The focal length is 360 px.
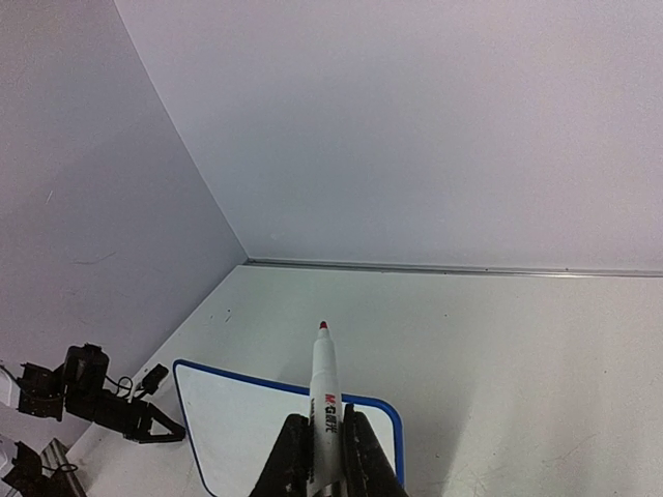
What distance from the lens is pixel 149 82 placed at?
2.635 feet

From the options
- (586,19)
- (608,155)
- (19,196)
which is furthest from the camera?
(19,196)

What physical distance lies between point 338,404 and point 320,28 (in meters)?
0.574

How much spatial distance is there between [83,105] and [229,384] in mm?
752

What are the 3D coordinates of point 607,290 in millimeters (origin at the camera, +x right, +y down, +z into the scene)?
(439, 63, 430)

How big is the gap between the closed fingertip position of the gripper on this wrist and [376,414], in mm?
167

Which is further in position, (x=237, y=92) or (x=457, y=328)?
(x=237, y=92)

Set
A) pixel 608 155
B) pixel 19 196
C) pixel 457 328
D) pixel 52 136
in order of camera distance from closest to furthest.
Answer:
pixel 608 155 < pixel 457 328 < pixel 19 196 < pixel 52 136

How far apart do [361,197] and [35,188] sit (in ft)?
2.316

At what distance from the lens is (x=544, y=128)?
418mm

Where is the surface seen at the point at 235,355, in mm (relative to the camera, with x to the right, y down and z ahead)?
(-177, 212, 680)

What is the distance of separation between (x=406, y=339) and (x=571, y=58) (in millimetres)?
481

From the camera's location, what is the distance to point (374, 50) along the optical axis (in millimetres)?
484

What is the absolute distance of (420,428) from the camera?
0.409 meters

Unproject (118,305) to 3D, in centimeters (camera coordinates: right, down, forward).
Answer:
(-49.5, 13.5, 75.7)

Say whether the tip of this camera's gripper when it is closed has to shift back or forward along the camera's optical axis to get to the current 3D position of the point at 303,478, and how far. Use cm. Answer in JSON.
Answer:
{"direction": "back", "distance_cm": 2.6}

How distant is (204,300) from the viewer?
0.956m

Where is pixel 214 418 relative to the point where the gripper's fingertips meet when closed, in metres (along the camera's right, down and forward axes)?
(-0.124, 0.138, 0.263)

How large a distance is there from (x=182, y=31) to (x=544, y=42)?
70.0 centimetres

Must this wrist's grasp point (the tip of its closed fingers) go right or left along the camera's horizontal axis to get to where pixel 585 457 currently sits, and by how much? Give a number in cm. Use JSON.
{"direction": "right", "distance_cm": 28.7}

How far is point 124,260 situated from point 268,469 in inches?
33.52

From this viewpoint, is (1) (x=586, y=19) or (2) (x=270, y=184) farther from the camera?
(2) (x=270, y=184)

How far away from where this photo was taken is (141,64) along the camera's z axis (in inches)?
30.59

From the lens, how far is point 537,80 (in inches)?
15.10

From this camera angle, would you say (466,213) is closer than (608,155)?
No

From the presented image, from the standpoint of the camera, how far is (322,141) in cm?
65.3

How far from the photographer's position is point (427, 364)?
0.489m
